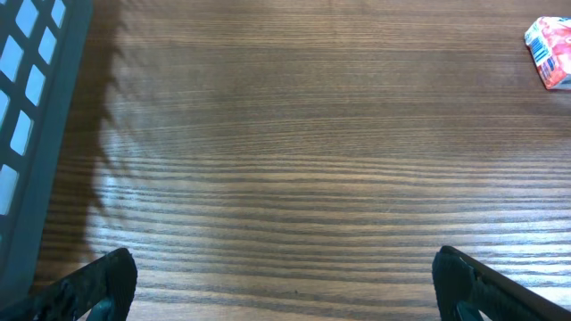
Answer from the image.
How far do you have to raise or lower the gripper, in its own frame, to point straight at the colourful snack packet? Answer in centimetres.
5.9 cm up
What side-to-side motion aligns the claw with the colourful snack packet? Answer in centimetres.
25.3 cm right
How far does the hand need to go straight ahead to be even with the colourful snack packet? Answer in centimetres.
Around 23.3 cm
